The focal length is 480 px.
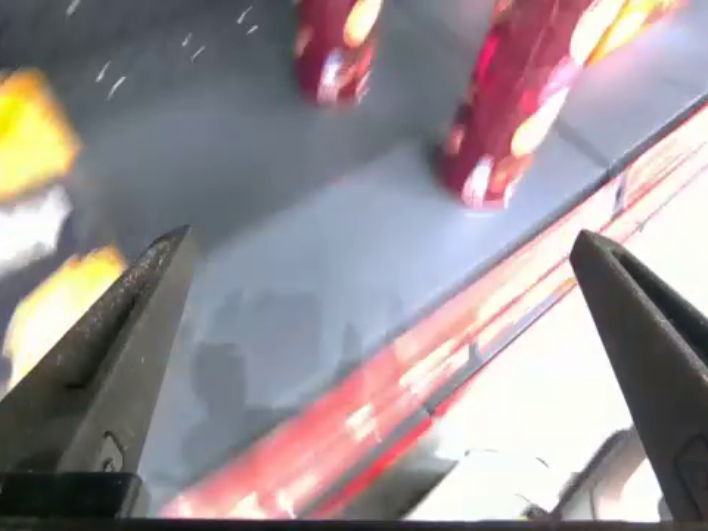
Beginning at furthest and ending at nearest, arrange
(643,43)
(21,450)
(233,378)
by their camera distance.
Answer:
(643,43)
(233,378)
(21,450)

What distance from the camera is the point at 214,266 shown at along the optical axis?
1.091ft

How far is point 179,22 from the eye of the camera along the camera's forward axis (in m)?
0.381

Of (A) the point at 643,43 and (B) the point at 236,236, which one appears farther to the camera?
(A) the point at 643,43

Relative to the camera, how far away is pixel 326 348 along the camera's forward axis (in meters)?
0.312

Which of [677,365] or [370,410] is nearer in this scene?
[677,365]

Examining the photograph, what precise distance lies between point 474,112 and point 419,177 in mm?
82

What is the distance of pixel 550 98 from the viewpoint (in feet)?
0.966

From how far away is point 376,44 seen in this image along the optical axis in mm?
466

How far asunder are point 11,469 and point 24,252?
0.593ft

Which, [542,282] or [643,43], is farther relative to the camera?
[643,43]

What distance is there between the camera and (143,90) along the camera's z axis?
0.400m

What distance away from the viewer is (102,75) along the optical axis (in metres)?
0.368

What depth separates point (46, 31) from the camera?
1.053 feet

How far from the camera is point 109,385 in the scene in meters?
0.077

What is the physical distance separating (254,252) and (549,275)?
0.236m

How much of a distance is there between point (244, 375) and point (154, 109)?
0.239 m

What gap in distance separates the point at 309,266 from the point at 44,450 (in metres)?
0.276

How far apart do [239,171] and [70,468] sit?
0.328 m

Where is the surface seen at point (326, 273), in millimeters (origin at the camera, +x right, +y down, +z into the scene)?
(-18, 6, 339)

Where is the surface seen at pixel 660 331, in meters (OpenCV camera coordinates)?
(0.057, 0.012, 0.090)

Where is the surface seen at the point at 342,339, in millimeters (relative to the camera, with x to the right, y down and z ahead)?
(-7, 49, 316)

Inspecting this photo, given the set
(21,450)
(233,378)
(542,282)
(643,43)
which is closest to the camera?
(21,450)
